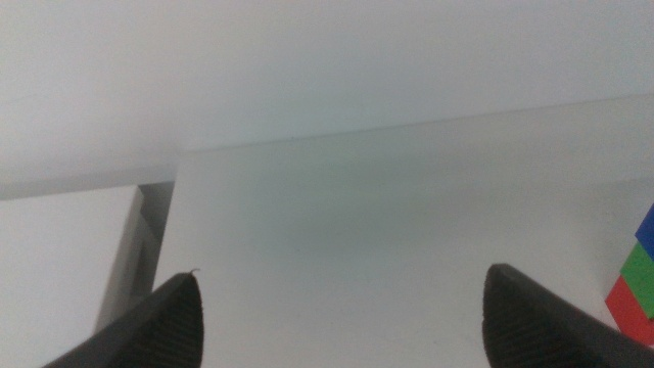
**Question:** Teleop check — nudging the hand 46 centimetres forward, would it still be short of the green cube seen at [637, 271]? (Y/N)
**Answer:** N

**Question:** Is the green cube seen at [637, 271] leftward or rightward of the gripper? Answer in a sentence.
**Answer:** Measured against the claw, the green cube seen at [637, 271] lies right.

